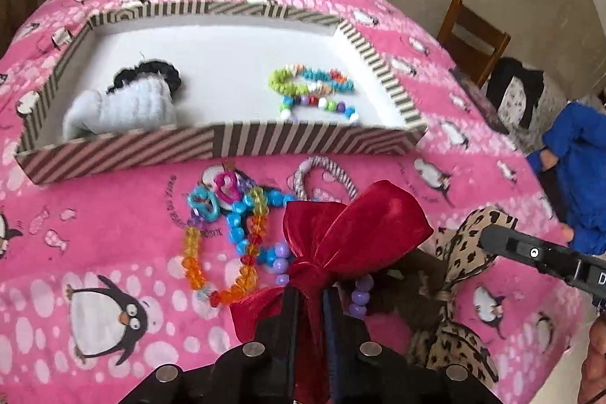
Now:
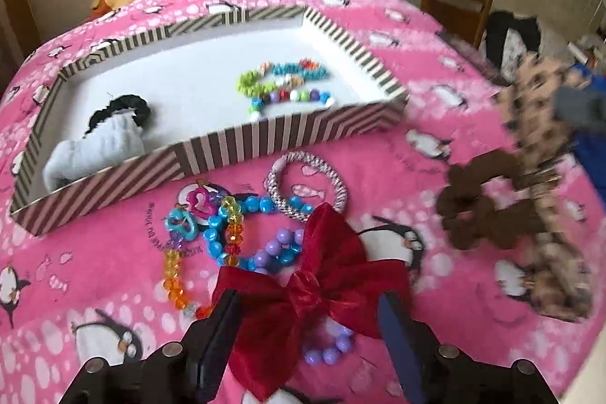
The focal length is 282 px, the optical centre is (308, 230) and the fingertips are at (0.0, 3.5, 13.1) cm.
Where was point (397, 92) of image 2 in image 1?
[417, 123]
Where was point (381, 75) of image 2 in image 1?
[404, 104]
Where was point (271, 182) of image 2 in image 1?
[297, 181]
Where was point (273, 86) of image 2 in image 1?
[305, 89]
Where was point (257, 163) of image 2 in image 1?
[283, 159]
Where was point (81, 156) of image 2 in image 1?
[109, 111]
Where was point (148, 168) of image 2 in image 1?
[181, 141]
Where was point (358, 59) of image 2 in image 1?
[384, 83]
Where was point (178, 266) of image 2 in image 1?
[198, 246]
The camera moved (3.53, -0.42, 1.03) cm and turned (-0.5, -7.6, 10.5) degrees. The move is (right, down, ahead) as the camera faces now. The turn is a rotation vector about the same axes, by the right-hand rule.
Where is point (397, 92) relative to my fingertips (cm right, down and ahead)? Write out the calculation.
In image 1: (417, 123)
Lens distortion: large, but it mostly cancels out here
Corrected for the turn = (417, 123) rotated by (0.5, 7.6, -10.5) degrees = (439, 91)
Disparity in x = 439 − 397 = 42 px
Pixels from centre = 439 − 308 = 131 px
Depth = (focal length × move right − pixels from centre × move ahead) ÷ disparity = (282 × 3.53 − 131 × 1.03) ÷ 42 = (995.46 − 134.93) ÷ 42 = 860.53 ÷ 42 = 20.5 cm
Right of the camera ≈ 7.4 cm
Down from the camera ≈ -11.4 cm
Offset = (right, down, depth) − fingertips = (7.4, -11.4, 20.5) − (0.0, 3.5, 13.1) = (7.4, -14.9, 7.4) cm
Would closing now pinch that exact spot? no
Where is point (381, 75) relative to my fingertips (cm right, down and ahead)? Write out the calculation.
In image 1: (404, 104)
Lens distortion: large, but it mostly cancels out here
Corrected for the turn = (404, 104) rotated by (0.5, 7.6, -10.5) degrees = (421, 75)
Disparity in x = 421 − 381 = 40 px
Pixels from centre = 421 − 308 = 113 px
Depth = (focal length × move right − pixels from centre × move ahead) ÷ disparity = (282 × 3.53 − 113 × 1.03) ÷ 40 = (995.46 − 116.39) ÷ 40 = 879.07 ÷ 40 = 22.0 cm
Right of the camera ≈ 6.6 cm
Down from the camera ≈ -13.9 cm
Offset = (right, down, depth) − fingertips = (6.6, -13.9, 22.0) − (0.0, 3.5, 13.1) = (6.6, -17.4, 8.9) cm
Would closing now pinch that exact spot? no
